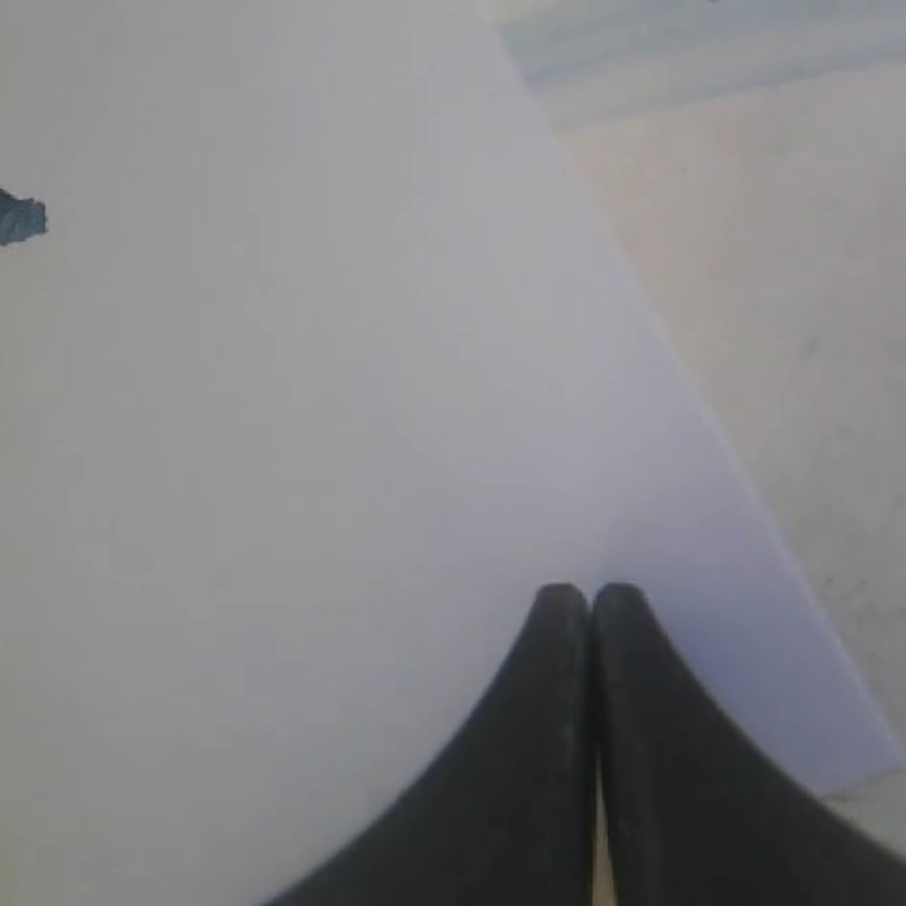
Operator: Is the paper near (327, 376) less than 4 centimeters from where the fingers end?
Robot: no
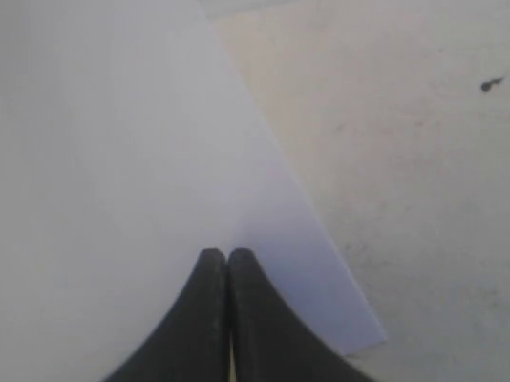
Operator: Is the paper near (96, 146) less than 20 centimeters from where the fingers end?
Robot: yes
